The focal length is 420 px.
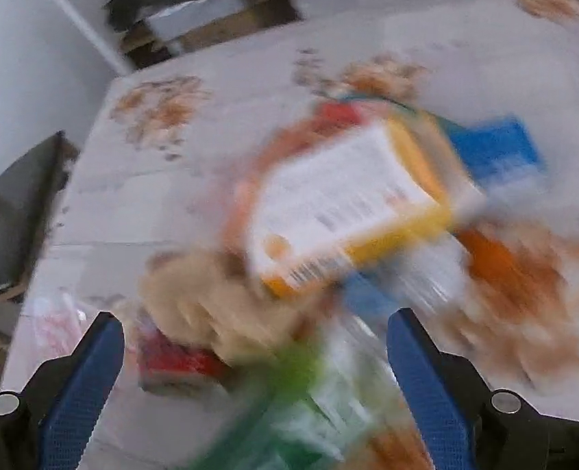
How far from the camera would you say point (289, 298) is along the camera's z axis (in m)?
0.240

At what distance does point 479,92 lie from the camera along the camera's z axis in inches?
12.78

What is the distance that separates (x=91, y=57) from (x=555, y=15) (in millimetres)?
1707

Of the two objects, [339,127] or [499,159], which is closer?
[499,159]

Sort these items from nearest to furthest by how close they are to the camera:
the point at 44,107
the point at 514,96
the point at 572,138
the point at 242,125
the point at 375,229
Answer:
the point at 375,229 → the point at 572,138 → the point at 514,96 → the point at 242,125 → the point at 44,107

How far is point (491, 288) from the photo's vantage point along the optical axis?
9.50 inches

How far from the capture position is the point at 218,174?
408 mm

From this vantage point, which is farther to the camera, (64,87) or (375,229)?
(64,87)

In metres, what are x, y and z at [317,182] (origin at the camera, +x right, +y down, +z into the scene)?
(0.017, -0.031, 0.249)

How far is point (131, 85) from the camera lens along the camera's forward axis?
63.2 cm

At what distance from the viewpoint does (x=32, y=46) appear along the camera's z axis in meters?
1.278

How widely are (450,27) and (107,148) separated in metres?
0.465

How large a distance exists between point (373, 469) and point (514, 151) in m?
0.212

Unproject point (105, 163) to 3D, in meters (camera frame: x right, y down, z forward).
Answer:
(-0.244, -0.095, 0.521)

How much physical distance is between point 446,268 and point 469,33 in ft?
0.929

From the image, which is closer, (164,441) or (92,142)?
(164,441)

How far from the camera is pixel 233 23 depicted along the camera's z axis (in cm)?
101.3

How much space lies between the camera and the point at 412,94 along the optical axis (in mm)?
356

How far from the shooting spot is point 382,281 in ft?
0.764

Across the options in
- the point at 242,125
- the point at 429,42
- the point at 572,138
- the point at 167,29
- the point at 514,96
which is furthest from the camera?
the point at 167,29

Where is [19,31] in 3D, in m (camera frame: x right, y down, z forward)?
(-1.008, -0.766, 1.217)

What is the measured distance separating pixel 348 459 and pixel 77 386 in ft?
0.636

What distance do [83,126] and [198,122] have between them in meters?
1.341
